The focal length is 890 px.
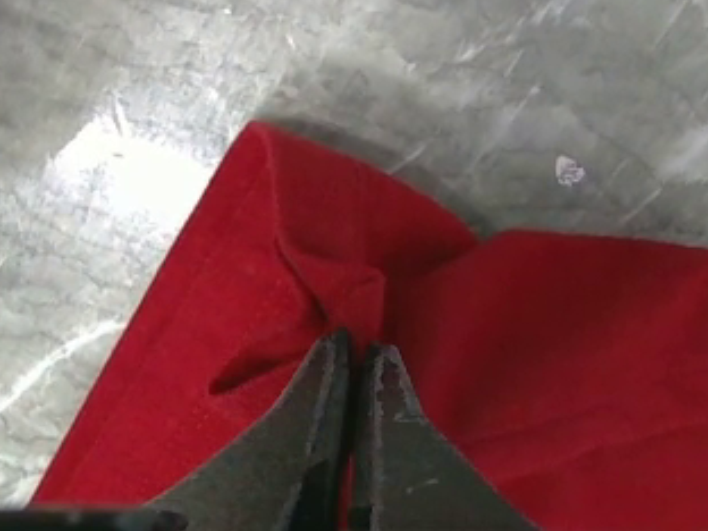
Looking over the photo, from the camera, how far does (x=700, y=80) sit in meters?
0.193

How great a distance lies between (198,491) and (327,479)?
1.3 centimetres

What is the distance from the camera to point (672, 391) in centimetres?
21.6

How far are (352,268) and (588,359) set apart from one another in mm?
62

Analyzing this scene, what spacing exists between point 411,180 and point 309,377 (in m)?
0.090

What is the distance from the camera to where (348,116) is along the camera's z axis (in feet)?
0.657

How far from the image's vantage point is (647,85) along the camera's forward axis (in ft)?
0.636

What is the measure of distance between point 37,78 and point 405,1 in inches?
3.30

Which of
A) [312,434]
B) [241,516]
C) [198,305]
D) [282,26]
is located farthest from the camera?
[198,305]

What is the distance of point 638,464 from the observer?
0.229 metres

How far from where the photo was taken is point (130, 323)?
8.65 inches

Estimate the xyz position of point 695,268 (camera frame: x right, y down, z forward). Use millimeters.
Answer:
(80, 1, 203)

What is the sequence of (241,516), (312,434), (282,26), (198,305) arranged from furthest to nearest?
(198,305), (282,26), (312,434), (241,516)

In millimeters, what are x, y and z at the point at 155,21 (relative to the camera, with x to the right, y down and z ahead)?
(-43, -53, 195)

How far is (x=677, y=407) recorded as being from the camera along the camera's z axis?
0.716 ft

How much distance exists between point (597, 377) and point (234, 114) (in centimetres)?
10.6

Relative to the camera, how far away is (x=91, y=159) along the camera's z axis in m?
0.207

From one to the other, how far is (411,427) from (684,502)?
6.25 inches

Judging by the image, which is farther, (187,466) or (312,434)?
(187,466)

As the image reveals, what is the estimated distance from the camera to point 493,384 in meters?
0.213

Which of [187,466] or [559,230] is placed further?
[187,466]

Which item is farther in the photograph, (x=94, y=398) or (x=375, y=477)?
(x=94, y=398)

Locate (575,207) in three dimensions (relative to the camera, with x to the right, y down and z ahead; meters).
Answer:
(0.052, -0.013, 0.205)
